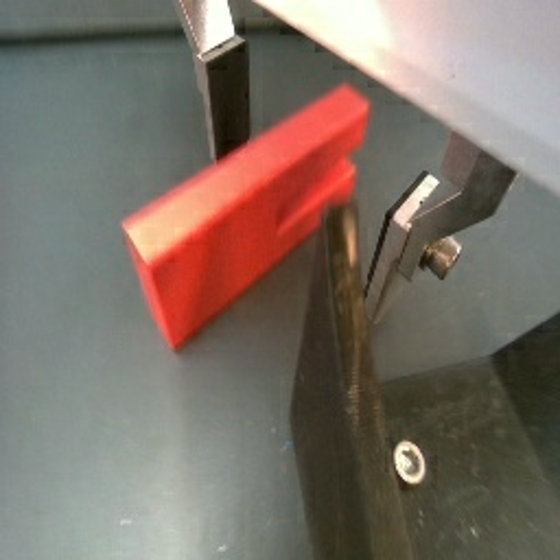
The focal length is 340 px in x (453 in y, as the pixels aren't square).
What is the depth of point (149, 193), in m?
0.168
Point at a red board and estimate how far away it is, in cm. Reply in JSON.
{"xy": [200, 246], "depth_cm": 11.0}
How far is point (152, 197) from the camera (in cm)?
16.7
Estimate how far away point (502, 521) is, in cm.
10.1
